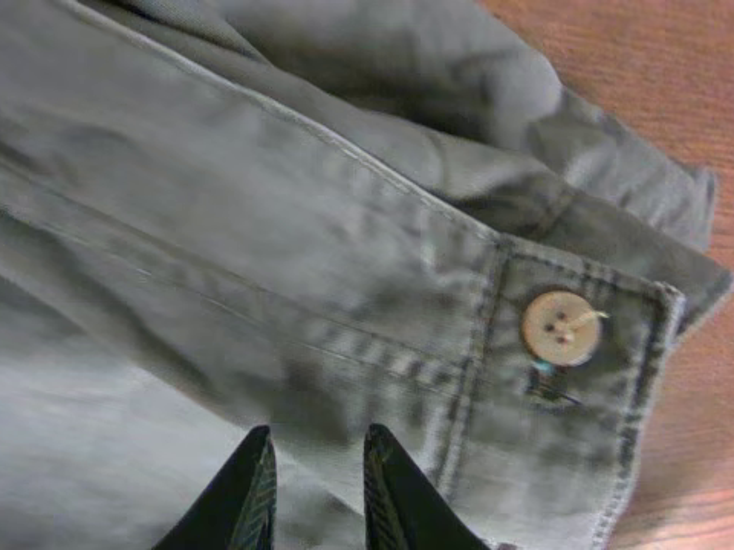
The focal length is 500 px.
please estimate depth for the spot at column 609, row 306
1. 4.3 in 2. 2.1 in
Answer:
1
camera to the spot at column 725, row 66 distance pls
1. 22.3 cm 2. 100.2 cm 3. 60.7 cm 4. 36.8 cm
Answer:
1
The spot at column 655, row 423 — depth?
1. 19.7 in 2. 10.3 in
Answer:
2
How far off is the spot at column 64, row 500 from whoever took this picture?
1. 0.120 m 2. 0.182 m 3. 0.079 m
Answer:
1
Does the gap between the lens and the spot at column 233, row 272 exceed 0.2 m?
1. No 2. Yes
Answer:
1
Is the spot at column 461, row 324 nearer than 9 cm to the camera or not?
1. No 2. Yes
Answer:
1
